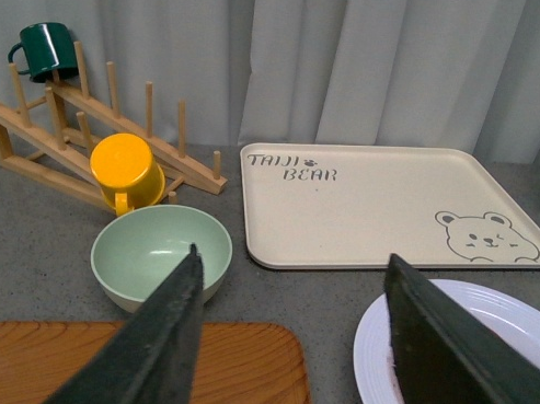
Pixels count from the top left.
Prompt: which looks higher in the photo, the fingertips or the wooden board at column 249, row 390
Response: the fingertips

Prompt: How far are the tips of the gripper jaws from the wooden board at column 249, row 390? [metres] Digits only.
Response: 0.302

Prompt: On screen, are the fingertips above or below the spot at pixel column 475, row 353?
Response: above

